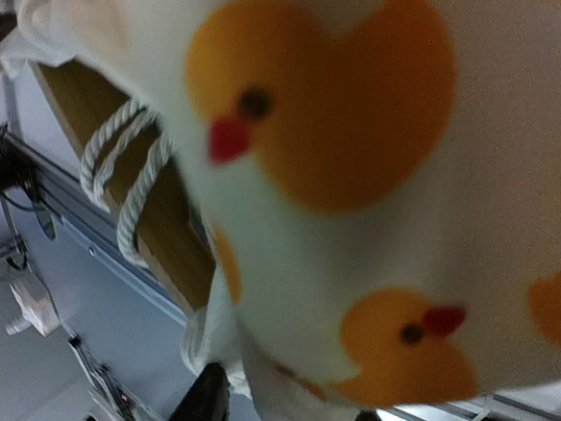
- Camera-wise, pixel (449,408) or pixel (104,146), which is closer?
- pixel (104,146)
- Tell which is farther away: pixel (92,186) or pixel (175,315).
- pixel (175,315)
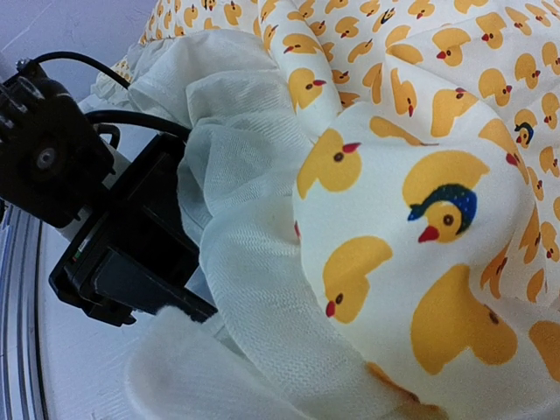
- Camera-wise, pixel (178,56) or pixel (13,167), which is closer?
- pixel (13,167)
- Tell which is farther away: pixel (222,97) or pixel (32,148).
- pixel (222,97)
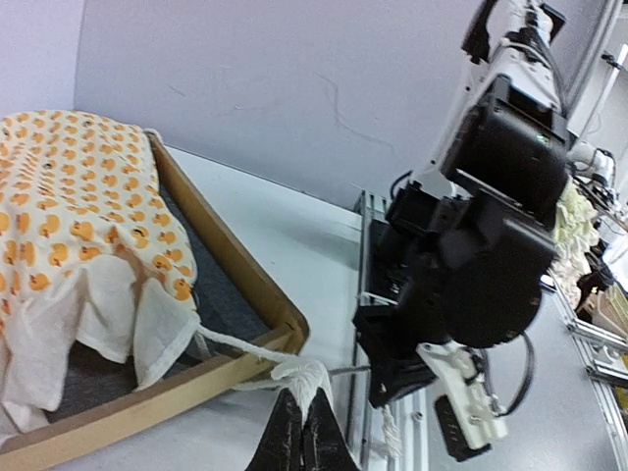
- Camera-wise, pixel (386,12) or pixel (61,241), which is closer?
- pixel (61,241)
- Tell which is farther away: pixel (173,277) or pixel (340,233).
- pixel (340,233)
